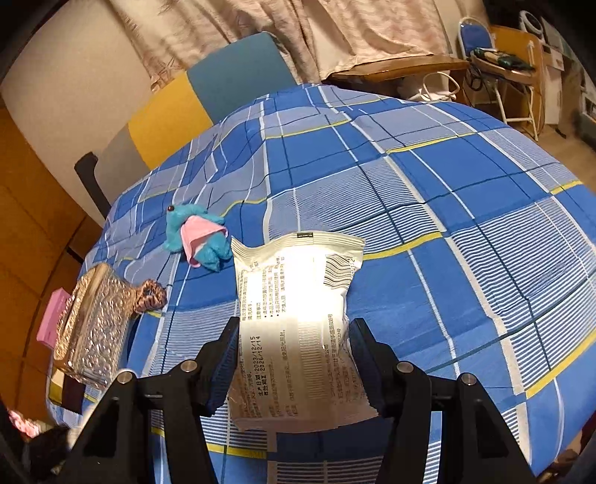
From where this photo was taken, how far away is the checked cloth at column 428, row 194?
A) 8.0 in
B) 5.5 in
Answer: A)
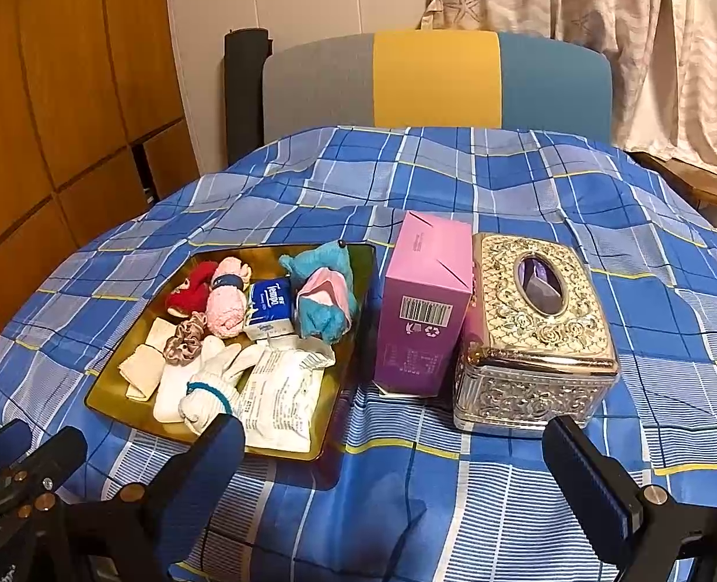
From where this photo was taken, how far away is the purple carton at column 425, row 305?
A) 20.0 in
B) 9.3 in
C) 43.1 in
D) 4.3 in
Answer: B)
